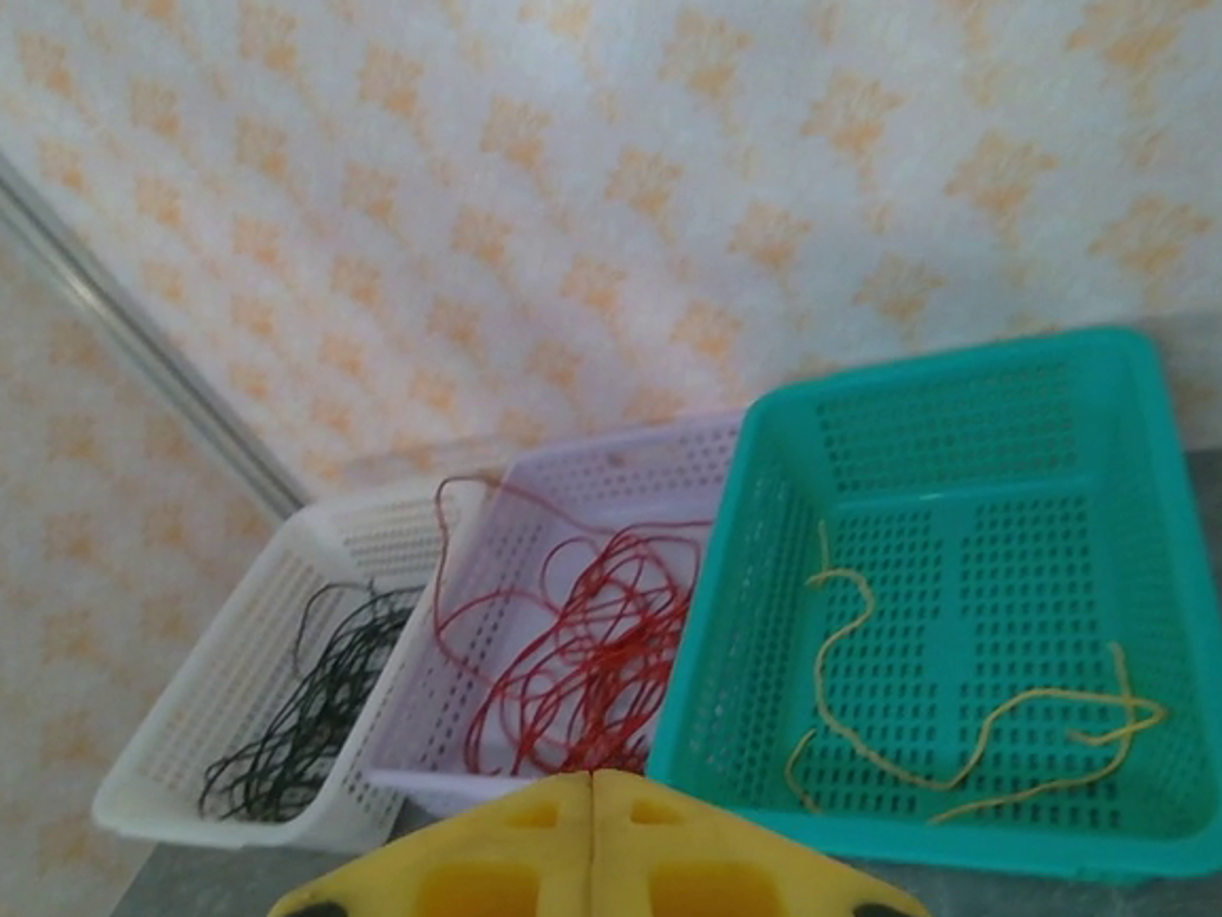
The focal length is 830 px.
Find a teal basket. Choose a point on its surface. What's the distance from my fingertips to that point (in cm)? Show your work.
Where the fingertips would meet: pixel (600, 812), depth ≈ 9.3 cm
Teal basket: pixel (1000, 486), depth ≈ 59.6 cm
Ahead = object depth - fingertip depth = 59.6 - 9.3 = 50.3 cm
Right of the fingertips ≈ 29.1 cm
Down from the fingertips ≈ -4.6 cm
Straight-line distance = √(ahead² + right² + down²) = √(50.3² + 29.1² + (-4.6)²) = 58.3 cm
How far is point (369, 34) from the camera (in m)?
0.549
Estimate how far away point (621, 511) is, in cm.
76.8
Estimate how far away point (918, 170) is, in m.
0.500
